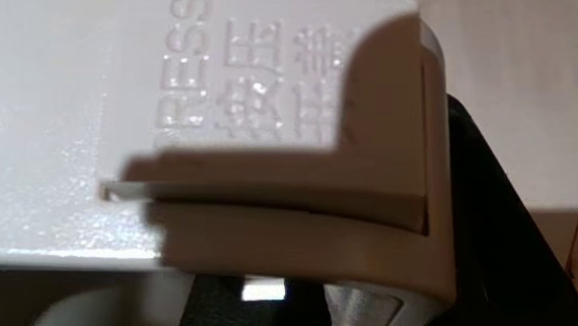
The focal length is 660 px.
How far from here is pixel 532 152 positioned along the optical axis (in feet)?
0.744

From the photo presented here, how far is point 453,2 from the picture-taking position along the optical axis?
0.249 metres

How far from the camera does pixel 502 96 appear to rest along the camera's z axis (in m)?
0.235

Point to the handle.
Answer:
(148, 124)

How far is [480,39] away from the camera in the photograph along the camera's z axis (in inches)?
9.55
